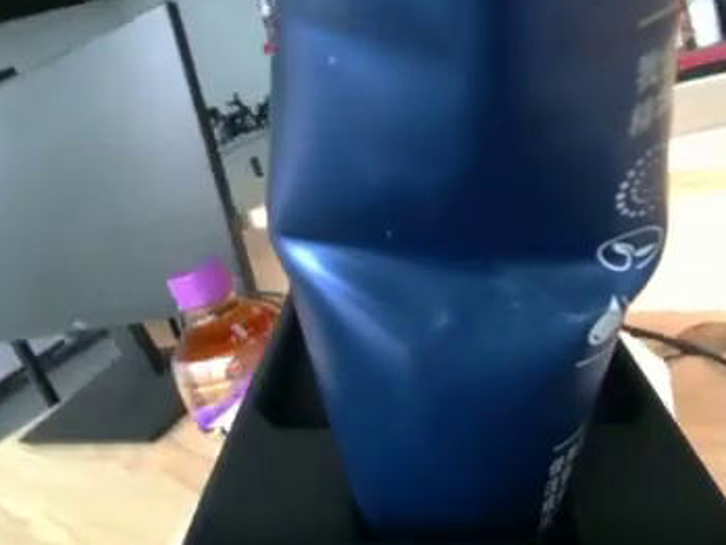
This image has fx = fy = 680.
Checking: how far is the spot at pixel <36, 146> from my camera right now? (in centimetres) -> 72.2 centimetres.
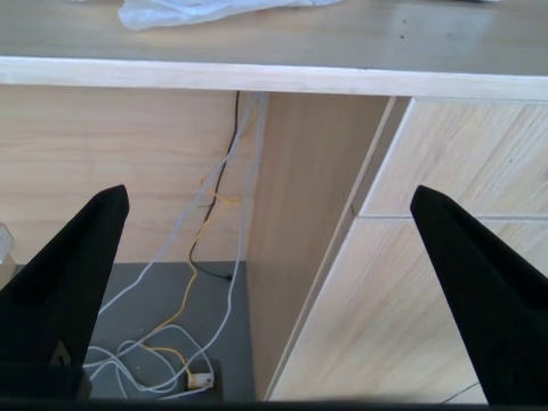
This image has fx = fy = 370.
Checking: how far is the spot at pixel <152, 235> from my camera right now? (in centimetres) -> 108.3 centimetres.
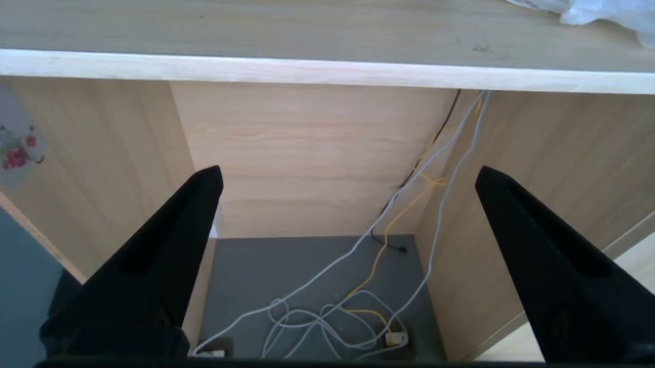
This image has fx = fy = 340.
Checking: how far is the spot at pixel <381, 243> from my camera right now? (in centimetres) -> 121.2 centimetres.
